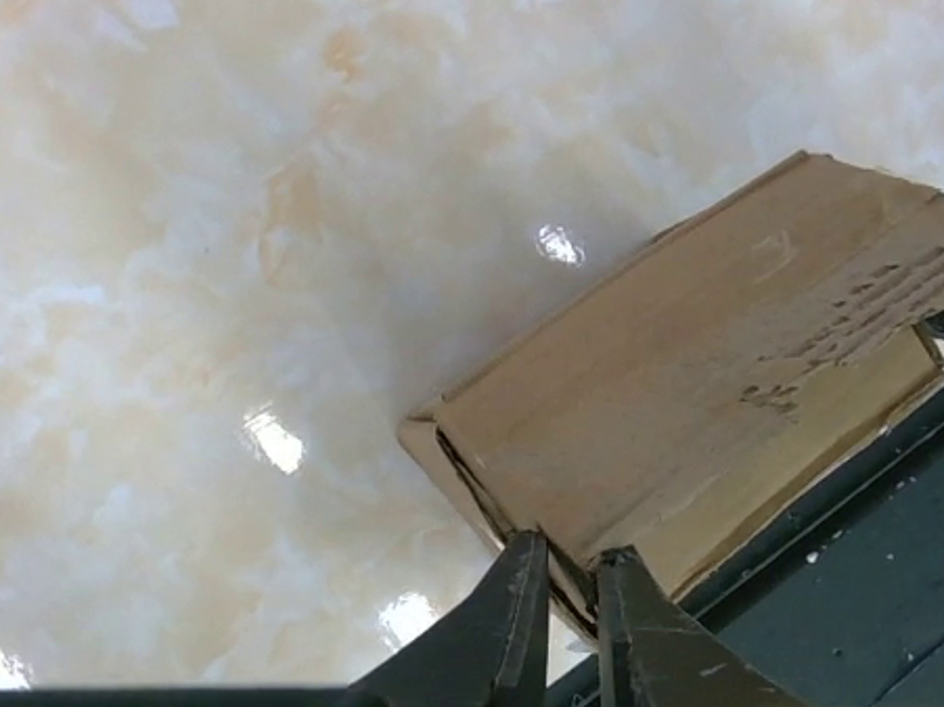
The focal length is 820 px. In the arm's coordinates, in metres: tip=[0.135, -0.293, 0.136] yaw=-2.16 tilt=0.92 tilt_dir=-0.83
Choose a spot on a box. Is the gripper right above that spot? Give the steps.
Box: at (656, 423)
Where the gripper would land: (572, 552)
Offset right in the image: about 0.013 m
Offset up in the image: about 0.023 m
Image right, in the arm's axes = (cos(yaw), sin(yaw)) = (cos(-2.16), sin(-2.16)) = (-0.556, -0.831)
Image up, in the arm's axes = (-sin(yaw), cos(yaw)) = (0.831, -0.556)
Move = offset right * image right + offset up * image up = 0.013 * (-0.556, -0.831) + 0.023 * (0.831, -0.556) = (0.012, -0.024) m
Target = tip + move = (0.135, -0.293) + (0.012, -0.024) = (0.147, -0.317) m
Distance to move = sqrt(0.012^2 + (-0.024)^2) = 0.027 m
Lined up (within 0.02 m)? 0.027 >= 0.02, so no
